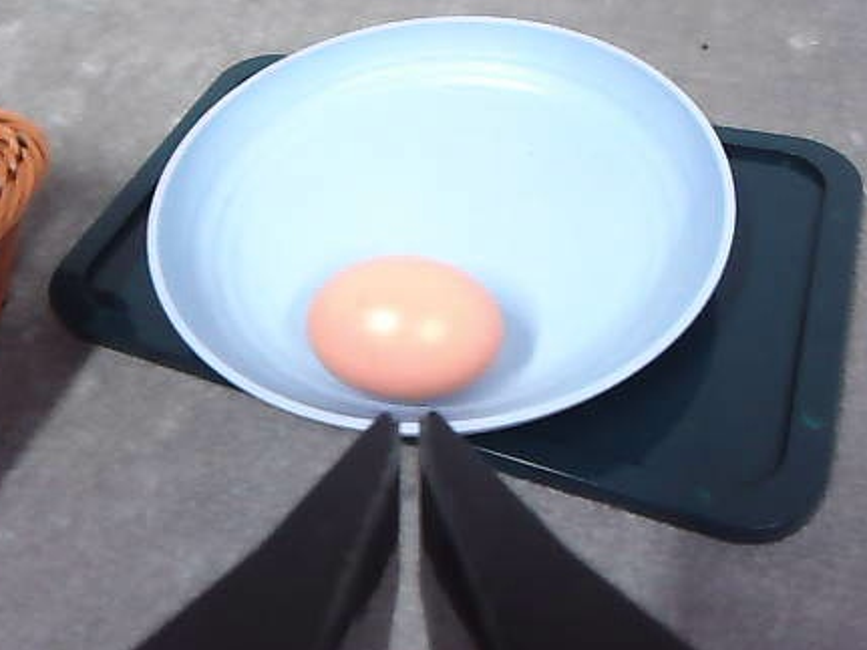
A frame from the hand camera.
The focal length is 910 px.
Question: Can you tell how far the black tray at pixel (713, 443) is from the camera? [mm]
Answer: That's 265 millimetres.

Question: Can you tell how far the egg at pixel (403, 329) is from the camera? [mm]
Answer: That's 255 millimetres.

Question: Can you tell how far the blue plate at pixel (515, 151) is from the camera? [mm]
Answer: That's 352 millimetres.

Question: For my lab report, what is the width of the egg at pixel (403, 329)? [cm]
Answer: My estimate is 5.7 centimetres.

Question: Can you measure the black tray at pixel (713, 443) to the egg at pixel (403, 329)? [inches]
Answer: I get 3.8 inches.

